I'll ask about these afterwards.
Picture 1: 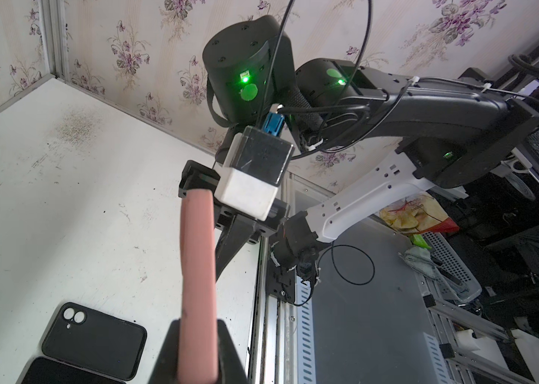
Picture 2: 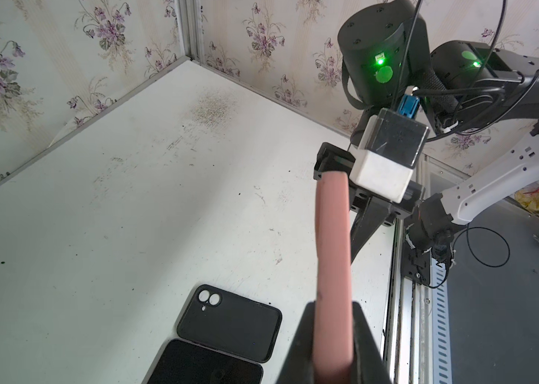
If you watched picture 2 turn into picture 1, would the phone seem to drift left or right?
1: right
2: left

2

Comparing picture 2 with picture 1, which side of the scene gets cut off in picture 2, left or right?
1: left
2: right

2

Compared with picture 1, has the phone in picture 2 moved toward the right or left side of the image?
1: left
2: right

2

